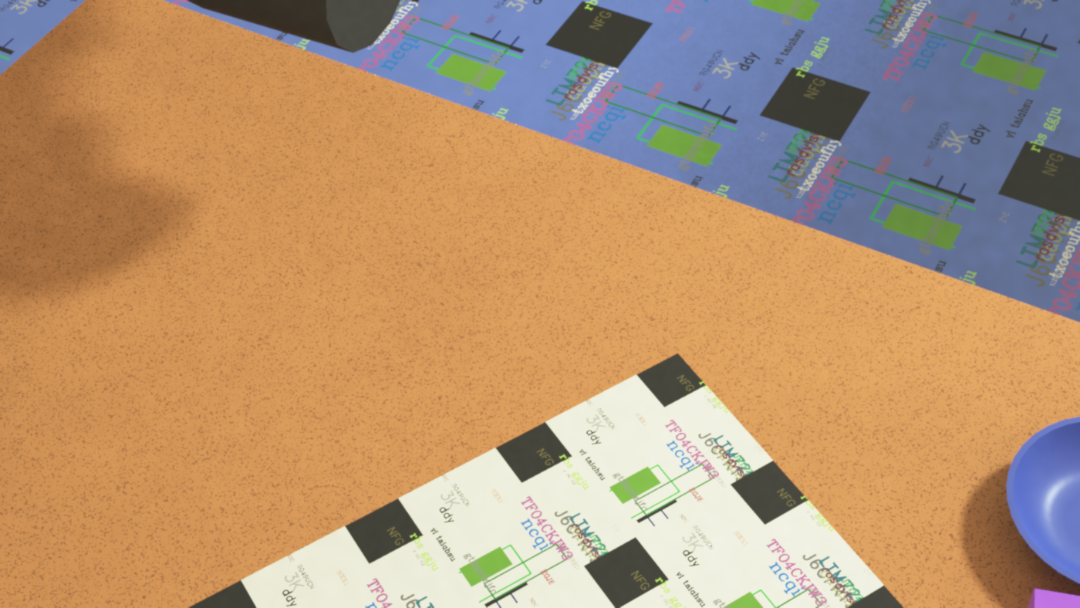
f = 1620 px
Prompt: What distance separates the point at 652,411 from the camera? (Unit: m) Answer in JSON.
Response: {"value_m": 0.809}

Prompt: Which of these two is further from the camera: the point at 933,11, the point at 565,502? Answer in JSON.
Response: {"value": "point at 933,11"}

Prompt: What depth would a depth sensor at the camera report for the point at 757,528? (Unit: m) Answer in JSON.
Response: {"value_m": 0.761}

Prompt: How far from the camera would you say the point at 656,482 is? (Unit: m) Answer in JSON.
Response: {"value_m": 0.781}

